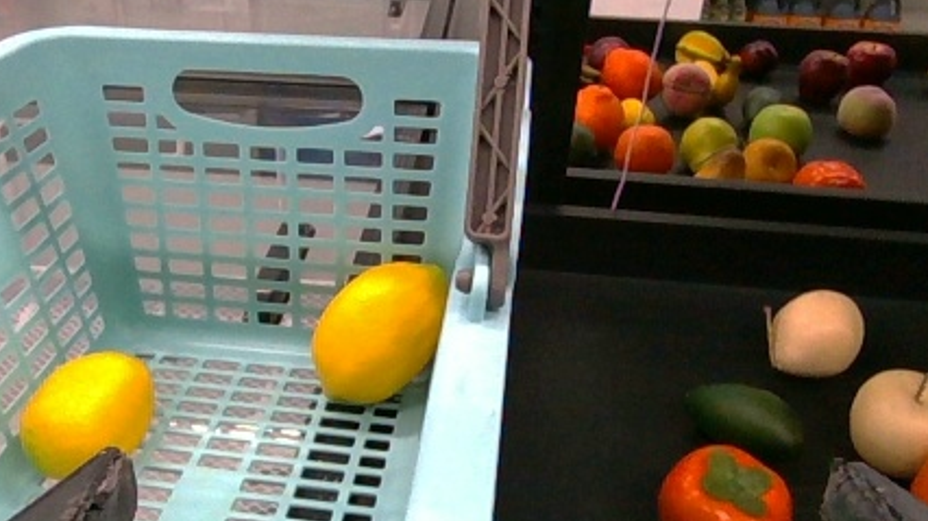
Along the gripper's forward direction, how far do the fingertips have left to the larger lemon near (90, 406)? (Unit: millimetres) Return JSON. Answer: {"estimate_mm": 257}
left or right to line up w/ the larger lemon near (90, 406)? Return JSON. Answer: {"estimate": "left"}
